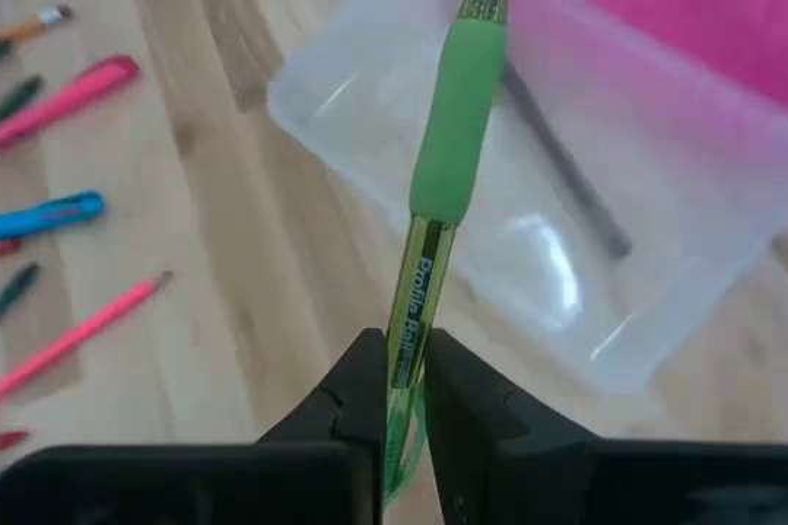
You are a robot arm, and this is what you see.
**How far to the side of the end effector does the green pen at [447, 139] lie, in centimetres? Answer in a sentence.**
My estimate is 0.7 cm to the right.

